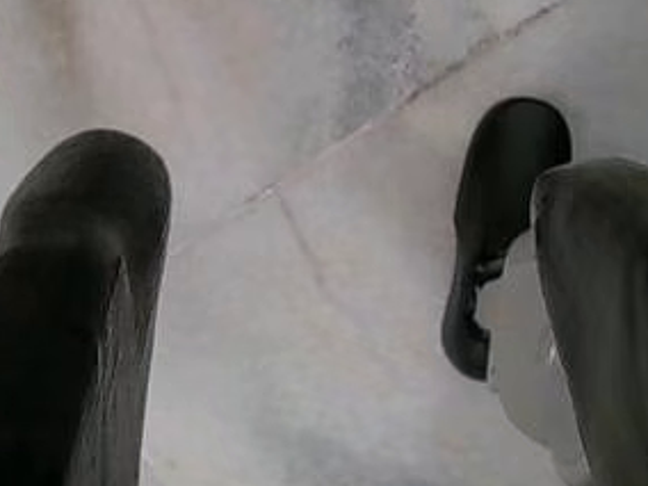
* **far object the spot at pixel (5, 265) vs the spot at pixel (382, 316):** The spot at pixel (382, 316)
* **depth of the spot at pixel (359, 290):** 66.8 centimetres
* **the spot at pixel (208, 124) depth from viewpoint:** 65.1 centimetres
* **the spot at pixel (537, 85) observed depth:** 63.0 centimetres
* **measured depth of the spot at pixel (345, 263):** 66.5 centimetres
